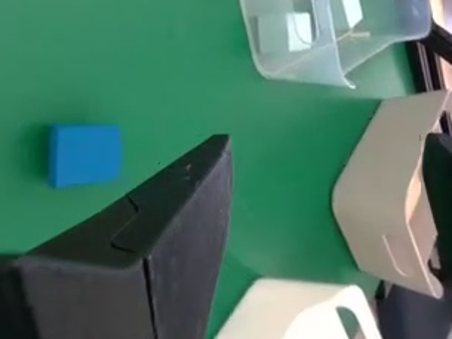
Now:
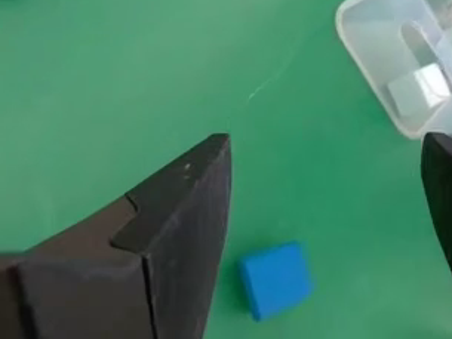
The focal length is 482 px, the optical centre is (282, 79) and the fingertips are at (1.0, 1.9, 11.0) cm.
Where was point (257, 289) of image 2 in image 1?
[61, 157]
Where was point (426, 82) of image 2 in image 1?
[294, 26]
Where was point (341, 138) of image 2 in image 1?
[198, 50]
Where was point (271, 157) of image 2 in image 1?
[119, 40]
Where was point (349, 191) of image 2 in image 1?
[187, 101]
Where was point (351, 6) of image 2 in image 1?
out of view
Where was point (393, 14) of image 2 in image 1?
out of view
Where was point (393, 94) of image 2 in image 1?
[260, 27]
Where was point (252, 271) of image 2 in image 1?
[61, 140]
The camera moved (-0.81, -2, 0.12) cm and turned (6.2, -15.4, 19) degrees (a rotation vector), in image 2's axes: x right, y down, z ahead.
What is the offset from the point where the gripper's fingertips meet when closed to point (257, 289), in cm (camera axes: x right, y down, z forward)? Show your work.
Match in image 1: (61, 157)
Lens distortion: small
Corrected for the turn = (61, 157) rotated by (-6.2, 15.4, -19) degrees = (241, 248)
Parallax in y = 248 - 289 = -41 px
Pixels from centre = 248 - 79 = 169 px
Depth = (focal length × move down - pixels from centre × move ahead) / parallax = (482 × (-2) - 169 × 0.12) / (-41) = (-964 - 20.28) / (-41) = -984.28 / (-41) = 24.0 cm
Right of the camera = (x - centre x) × depth / focal length = (257 - 282) × 24.0 / 482 = -1.2 cm
Down from the camera = (y - centre y) × depth / focal length = (289 - 79) × 24.0 / 482 = 10.5 cm
From the fingertips = (right, down, depth) - fingertips = (-1.2, 10.5, 24.0) - (1.0, 1.9, 11.0) = (-2.2, 8.6, 13.0) cm
Between the fingers? no
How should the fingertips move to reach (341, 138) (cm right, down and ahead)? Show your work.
Match in image 1: (198, 50)
Lens distortion: small
Corrected for the turn = (198, 50) rotated by (-6.2, 15.4, -19) degrees = (330, 109)
Parallax in y = 109 - 138 = -29 px
Pixels from centre = 109 - 79 = 30 px
Depth = (focal length × move down - pixels from centre × move ahead) / parallax = (482 × (-2) - 30 × 0.12) / (-29) = (-964 - 3.6) / (-29) = -967.6 / (-29) = 33.4 cm
Right of the camera = (x - centre x) × depth / focal length = (341 - 282) × 33.4 / 482 = 4.1 cm
Down from the camera = (y - centre y) × depth / focal length = (138 - 79) × 33.4 / 482 = 4.1 cm
From the fingertips = (right, down, depth) - fingertips = (4.1, 4.1, 33.4) - (1.0, 1.9, 11.0) = (3.1, 2.2, 22.4) cm
Between the fingers? no
